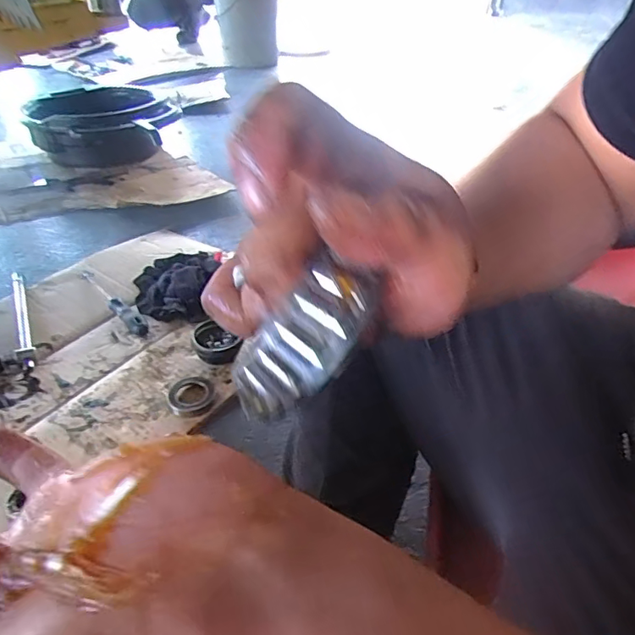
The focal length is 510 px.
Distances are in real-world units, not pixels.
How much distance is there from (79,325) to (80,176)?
678mm

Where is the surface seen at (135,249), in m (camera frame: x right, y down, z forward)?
(-0.345, -0.130, 0.964)

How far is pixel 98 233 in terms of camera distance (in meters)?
1.078

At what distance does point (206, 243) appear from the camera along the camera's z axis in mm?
1025

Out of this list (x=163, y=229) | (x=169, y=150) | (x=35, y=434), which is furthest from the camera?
(x=169, y=150)

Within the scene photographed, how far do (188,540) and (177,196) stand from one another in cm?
114.4

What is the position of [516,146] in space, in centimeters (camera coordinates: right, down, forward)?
(13.6, -11.7, 34.6)

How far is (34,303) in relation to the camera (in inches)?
32.28

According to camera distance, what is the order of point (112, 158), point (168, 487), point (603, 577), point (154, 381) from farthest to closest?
point (112, 158), point (154, 381), point (603, 577), point (168, 487)

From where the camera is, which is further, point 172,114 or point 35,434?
point 172,114

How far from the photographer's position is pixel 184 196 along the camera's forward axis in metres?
1.140

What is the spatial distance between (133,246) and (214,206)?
228 mm

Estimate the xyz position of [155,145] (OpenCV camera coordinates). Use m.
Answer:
(-0.417, -0.444, 1.306)

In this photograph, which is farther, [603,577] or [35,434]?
[35,434]

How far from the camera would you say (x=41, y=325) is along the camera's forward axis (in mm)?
776

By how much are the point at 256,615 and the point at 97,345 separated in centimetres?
75.0

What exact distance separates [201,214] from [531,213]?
2.972 ft

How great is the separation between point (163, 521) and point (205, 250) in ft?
2.946

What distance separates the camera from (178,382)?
2.237 ft

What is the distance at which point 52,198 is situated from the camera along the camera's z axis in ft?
3.887

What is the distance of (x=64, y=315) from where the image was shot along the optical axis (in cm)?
80.7

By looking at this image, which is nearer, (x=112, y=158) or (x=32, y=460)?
(x=32, y=460)

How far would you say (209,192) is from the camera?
3.819ft
